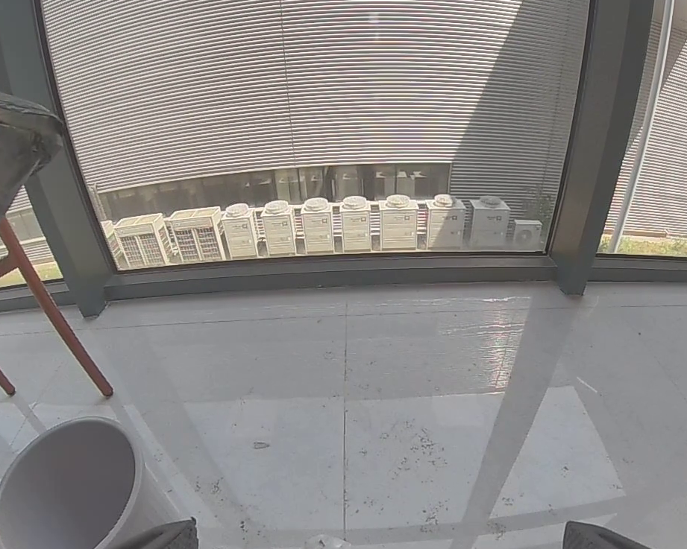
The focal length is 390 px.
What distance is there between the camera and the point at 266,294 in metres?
1.130

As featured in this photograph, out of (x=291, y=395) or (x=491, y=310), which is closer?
(x=291, y=395)

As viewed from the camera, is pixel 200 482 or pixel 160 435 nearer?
pixel 200 482

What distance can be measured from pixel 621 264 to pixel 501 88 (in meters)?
0.683

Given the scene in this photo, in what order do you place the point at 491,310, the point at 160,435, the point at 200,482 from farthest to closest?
the point at 491,310 → the point at 160,435 → the point at 200,482

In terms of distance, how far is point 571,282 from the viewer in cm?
102.4

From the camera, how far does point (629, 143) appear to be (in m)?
0.958

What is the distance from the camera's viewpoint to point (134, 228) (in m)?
1.162

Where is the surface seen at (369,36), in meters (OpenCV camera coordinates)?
(0.053, -0.588, 0.896)

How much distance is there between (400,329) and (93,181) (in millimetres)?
1007

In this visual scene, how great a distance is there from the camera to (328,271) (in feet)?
3.673

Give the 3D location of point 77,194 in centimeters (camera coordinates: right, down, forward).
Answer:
(-78.8, -25.7, 104.4)

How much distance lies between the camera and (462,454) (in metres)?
0.637

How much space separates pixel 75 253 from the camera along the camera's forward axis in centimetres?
103.3

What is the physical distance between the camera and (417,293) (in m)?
1.093

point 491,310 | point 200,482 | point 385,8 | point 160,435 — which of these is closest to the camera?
point 200,482

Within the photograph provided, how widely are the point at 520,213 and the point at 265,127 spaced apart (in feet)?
2.518

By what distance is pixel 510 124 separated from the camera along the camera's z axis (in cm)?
98.1

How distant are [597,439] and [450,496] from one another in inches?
13.20

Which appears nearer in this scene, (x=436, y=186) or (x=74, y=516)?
(x=74, y=516)

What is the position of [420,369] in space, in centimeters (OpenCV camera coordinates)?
(17.0, 21.1, 83.3)

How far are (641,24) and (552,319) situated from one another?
772 millimetres

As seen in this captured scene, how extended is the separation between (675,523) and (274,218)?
120.5 centimetres
